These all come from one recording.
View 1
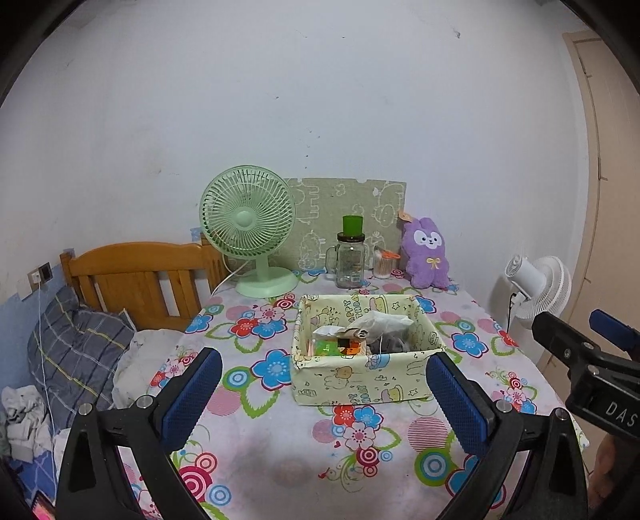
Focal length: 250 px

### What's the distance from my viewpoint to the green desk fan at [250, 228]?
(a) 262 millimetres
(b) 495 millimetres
b

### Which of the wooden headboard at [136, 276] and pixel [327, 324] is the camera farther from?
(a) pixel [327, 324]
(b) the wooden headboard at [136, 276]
b

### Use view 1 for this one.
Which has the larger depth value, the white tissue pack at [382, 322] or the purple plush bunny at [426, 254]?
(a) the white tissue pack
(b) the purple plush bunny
b

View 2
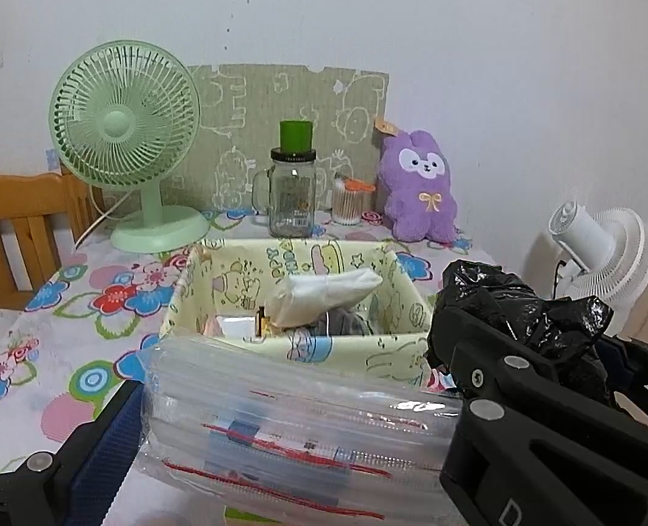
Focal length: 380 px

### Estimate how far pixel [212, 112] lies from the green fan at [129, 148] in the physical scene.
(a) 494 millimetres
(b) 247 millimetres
b

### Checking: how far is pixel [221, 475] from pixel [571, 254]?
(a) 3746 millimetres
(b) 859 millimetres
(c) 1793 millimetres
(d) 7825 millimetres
b

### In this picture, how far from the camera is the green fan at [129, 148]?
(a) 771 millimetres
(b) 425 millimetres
b

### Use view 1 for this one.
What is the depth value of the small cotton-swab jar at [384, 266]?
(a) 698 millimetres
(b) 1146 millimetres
a

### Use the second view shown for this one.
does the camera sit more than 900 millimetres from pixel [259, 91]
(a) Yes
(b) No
b

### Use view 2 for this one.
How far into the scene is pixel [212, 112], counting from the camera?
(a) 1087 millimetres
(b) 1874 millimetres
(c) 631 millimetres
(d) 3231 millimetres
c

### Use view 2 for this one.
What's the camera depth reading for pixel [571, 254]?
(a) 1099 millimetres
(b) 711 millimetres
b

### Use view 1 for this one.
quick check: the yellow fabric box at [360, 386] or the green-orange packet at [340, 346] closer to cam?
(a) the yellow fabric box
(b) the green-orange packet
a

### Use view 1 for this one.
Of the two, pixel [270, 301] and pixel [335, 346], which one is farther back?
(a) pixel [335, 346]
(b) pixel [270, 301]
b

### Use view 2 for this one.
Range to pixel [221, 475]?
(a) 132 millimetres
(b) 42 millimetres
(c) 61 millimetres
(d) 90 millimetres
d

